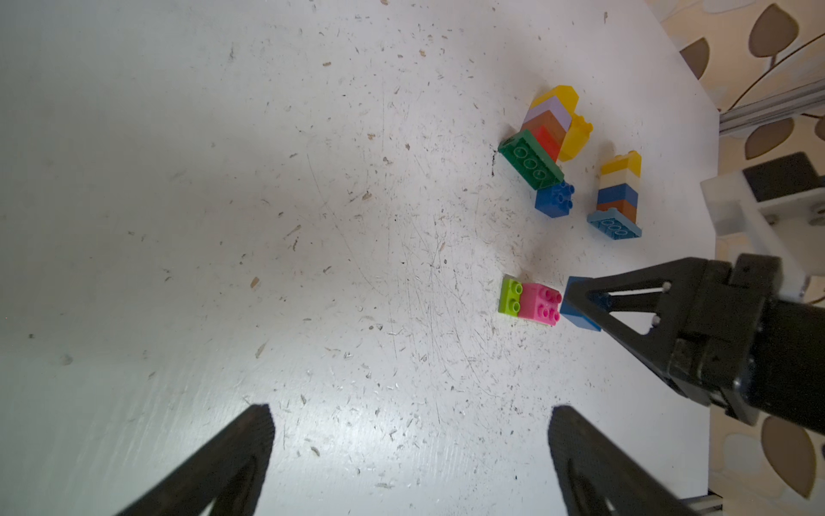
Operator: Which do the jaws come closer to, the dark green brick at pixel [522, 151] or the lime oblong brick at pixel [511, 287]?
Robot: The lime oblong brick.
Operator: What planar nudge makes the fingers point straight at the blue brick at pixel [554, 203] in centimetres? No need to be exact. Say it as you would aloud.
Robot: Right by fifteen centimetres, up by zero centimetres.
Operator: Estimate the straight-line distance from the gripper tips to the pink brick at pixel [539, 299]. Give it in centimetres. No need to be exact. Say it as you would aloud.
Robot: Twenty-one centimetres.
